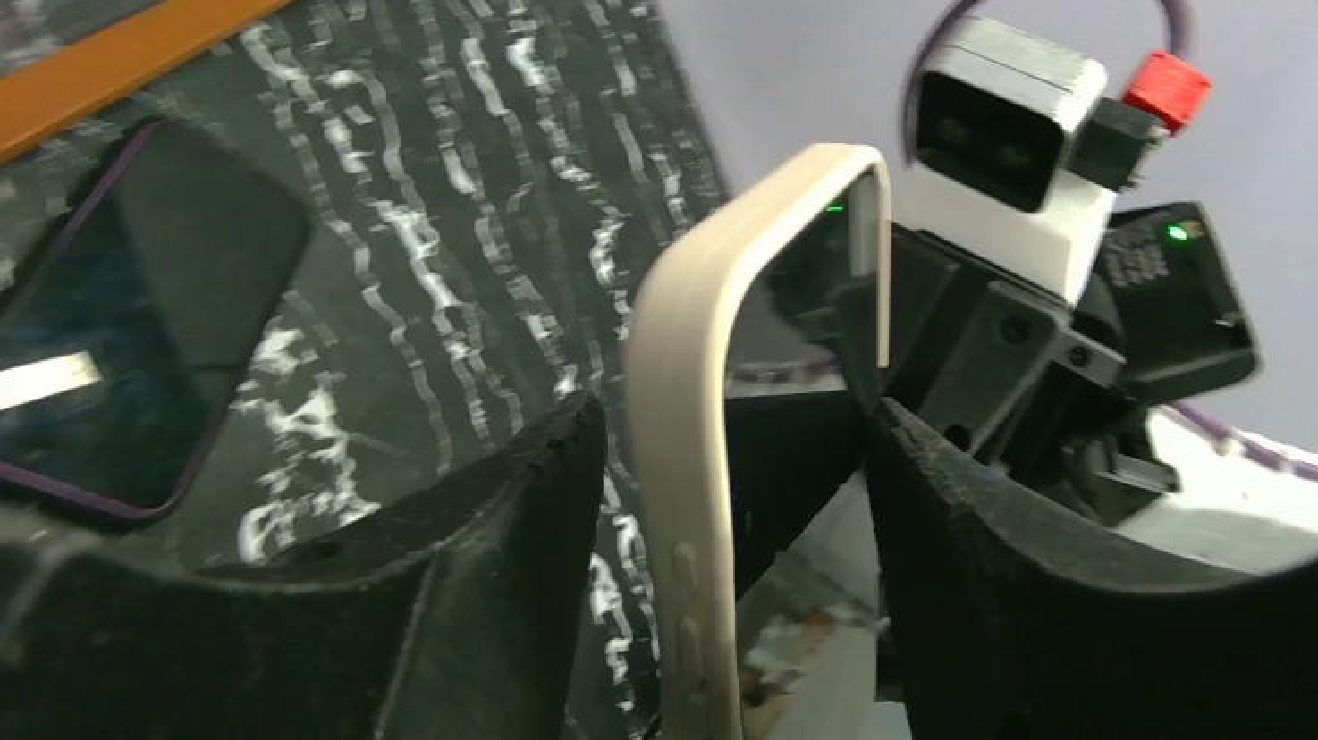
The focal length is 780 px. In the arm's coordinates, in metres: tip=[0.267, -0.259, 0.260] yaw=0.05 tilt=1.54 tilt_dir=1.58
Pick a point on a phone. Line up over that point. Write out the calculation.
Phone: pixel (140, 306)
Spot straight below the gripper: (732, 410)
Error right in the image ≈ -0.038 m
Error up in the image ≈ 0.094 m
Image right, in the arm's axes = (cos(yaw), sin(yaw)) = (cos(0.05), sin(0.05)) = (0.999, 0.050)
Image up, in the arm's axes = (-sin(yaw), cos(yaw)) = (-0.050, 0.999)
Move = error right * image right + error up * image up = -0.038 * (0.999, 0.050) + 0.094 * (-0.050, 0.999) = (-0.043, 0.092) m
Target = tip + move = (0.267, -0.259) + (-0.043, 0.092) = (0.224, -0.167) m
Length of the move = sqrt((-0.043)^2 + 0.092^2) = 0.102 m
Lined up to begin with (within 0.02 m)? 0.102 >= 0.02, so no
